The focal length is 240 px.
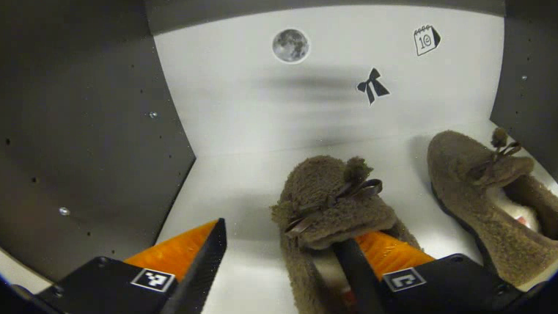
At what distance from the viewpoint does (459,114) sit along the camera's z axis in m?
0.278

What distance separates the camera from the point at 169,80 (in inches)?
9.76

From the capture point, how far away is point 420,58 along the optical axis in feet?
0.741

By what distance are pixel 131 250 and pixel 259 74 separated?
0.805ft

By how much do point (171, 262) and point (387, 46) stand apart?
0.970 ft

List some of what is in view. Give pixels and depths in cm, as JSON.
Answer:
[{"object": "white shelf", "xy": [251, 176], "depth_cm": 30.8}]

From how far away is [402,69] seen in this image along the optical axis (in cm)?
23.7

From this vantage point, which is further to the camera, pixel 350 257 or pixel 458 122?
pixel 458 122

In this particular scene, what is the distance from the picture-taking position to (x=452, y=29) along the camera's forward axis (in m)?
0.195

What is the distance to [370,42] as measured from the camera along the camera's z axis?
0.217 m

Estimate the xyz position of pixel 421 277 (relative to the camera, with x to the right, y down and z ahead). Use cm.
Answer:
(5.2, 5.4, 6.5)

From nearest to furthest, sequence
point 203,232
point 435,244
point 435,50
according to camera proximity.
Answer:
point 203,232, point 435,244, point 435,50

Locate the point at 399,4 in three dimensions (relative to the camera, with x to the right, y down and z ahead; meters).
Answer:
(0.138, -0.188, 0.184)

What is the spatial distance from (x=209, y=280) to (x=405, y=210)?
0.201m

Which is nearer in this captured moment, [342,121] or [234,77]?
[234,77]

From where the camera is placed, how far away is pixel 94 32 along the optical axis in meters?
0.118

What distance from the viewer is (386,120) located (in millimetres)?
284

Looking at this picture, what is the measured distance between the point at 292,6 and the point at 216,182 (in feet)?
0.853
